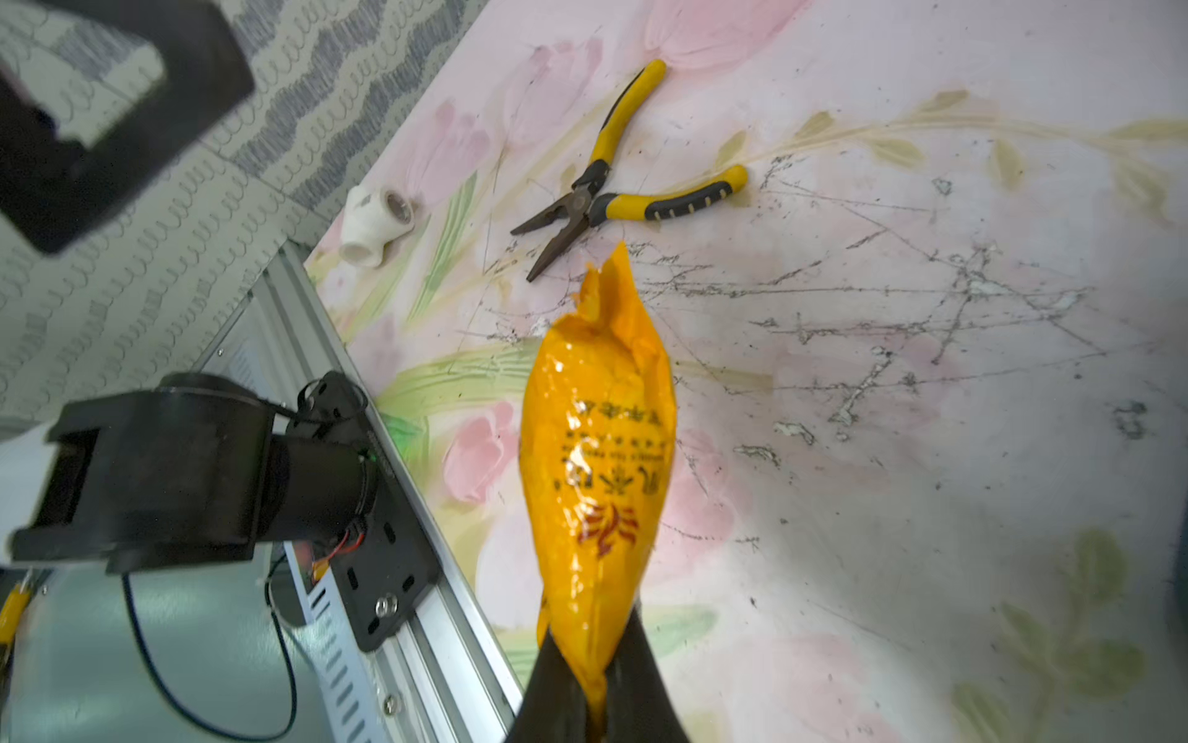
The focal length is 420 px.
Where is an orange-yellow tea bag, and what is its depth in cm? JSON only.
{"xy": [600, 400], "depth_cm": 6.9}
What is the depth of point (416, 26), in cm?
43.1
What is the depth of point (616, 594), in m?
0.068
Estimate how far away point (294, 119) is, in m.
0.412
